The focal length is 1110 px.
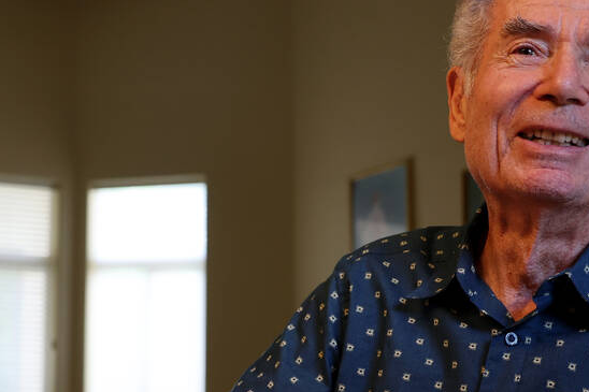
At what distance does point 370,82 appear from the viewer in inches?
254

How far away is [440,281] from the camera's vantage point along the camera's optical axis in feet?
4.31

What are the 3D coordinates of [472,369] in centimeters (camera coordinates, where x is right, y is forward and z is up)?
(20, 122, -19)

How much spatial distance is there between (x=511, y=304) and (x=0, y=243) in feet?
22.6

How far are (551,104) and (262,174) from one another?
6221 mm

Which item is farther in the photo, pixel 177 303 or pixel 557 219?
pixel 177 303

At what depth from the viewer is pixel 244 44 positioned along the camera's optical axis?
7611mm

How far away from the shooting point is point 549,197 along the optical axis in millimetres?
1263

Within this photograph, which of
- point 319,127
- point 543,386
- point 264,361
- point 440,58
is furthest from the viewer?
point 319,127

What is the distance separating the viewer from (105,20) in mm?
8075

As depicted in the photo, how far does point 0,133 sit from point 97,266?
1.15 m

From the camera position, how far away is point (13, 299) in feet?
25.5

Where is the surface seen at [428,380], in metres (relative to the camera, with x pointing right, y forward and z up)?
(0.15, 1.25, -0.21)

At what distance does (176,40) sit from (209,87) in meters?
0.42

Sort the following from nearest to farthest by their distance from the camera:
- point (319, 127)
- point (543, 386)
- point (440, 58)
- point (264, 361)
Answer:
point (543, 386), point (264, 361), point (440, 58), point (319, 127)

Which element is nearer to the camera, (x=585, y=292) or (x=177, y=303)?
(x=585, y=292)

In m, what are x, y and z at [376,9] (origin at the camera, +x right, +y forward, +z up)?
(0.47, 6.42, 1.06)

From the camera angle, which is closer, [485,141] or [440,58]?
[485,141]

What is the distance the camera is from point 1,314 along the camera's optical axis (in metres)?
7.70

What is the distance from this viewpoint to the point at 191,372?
7.54m

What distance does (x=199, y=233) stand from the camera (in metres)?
7.69

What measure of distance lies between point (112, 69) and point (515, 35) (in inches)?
271

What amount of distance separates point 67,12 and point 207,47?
46.0 inches
